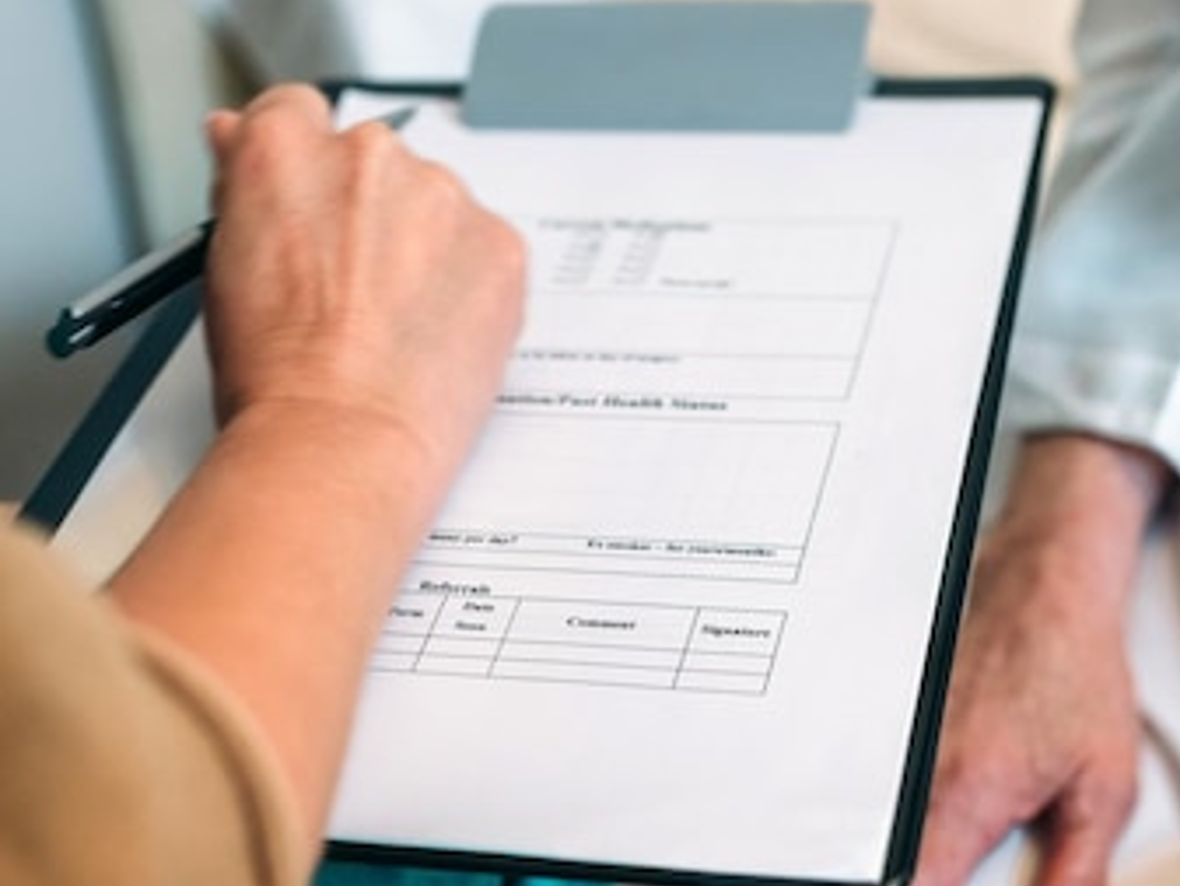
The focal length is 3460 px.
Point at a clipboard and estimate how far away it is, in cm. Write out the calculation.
Pixel: (758, 421)
Edges: (533, 870), (821, 8)
Span in the image = sqrt((821 - 533)^2 + (870 - 8)^2) = 909 px
True span: about 25.9 cm
Depth = focal length * true span / span in the image = 3460 * 25.9 / 909 = 98.6 cm
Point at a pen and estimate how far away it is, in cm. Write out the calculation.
Pixel: (155, 278)
Edges: (50, 348), (411, 103)
Span in the image = sqrt((411 - 50)^2 + (348 - 103)^2) = 436 px
True span: about 12.5 cm
Depth = focal length * true span / span in the image = 3460 * 12.5 / 436 = 99.2 cm
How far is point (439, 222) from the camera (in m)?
0.996
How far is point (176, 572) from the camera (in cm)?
83.5
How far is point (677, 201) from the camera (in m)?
1.094
